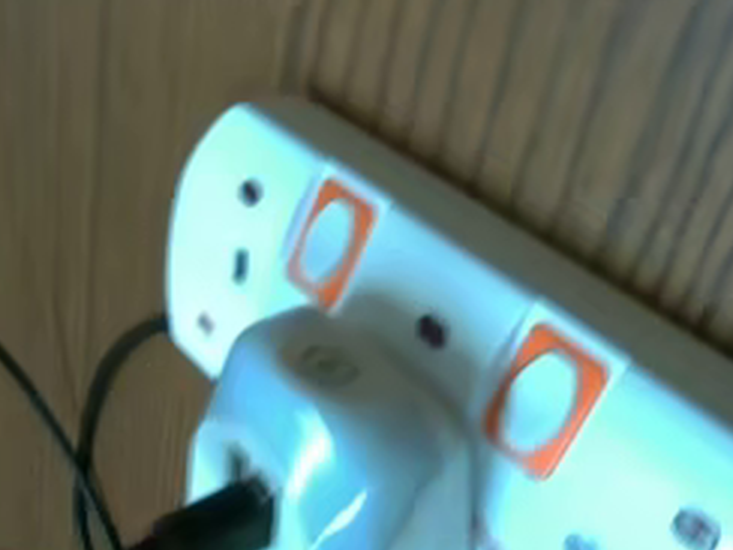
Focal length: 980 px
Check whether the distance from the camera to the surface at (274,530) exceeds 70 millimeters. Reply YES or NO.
YES
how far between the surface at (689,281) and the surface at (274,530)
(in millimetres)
78 millimeters
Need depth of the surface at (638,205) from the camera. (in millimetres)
166 millimeters
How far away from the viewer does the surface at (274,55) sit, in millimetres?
231 millimeters
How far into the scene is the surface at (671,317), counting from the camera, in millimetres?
165 millimeters
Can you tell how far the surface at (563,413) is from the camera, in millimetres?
155 millimeters
